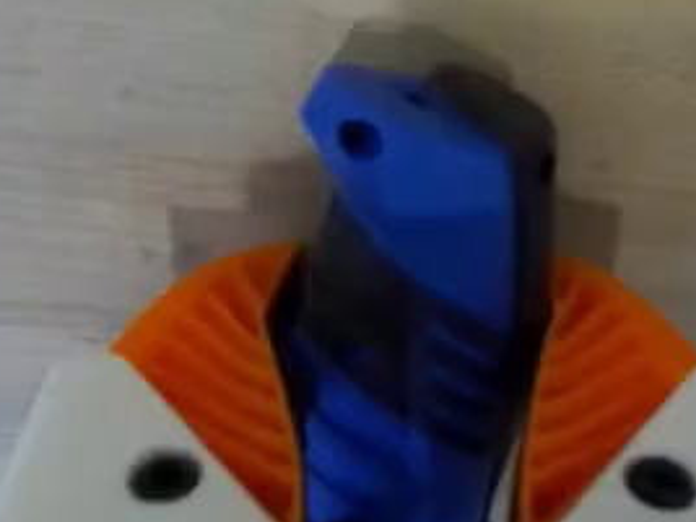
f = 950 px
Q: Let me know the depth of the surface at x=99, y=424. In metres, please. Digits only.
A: 0.131
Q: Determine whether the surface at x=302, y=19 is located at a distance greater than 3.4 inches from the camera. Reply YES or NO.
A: YES.
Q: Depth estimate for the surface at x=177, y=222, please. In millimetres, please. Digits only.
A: 195
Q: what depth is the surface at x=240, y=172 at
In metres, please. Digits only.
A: 0.188
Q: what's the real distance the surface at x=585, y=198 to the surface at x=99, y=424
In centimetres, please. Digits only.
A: 10.5
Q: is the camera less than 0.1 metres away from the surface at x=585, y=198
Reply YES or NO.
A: NO.
